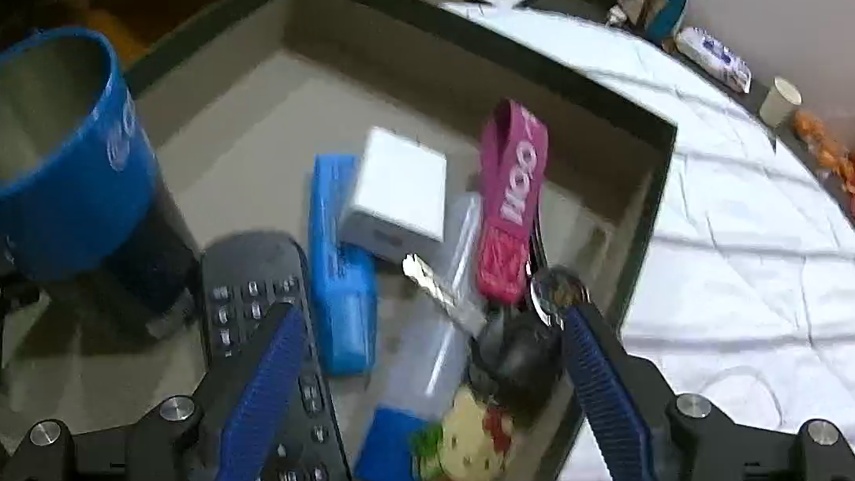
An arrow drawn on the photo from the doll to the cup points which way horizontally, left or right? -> left
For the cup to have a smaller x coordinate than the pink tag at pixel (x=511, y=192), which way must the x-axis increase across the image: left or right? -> right
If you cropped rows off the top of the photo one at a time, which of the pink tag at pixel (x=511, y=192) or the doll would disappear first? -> the pink tag
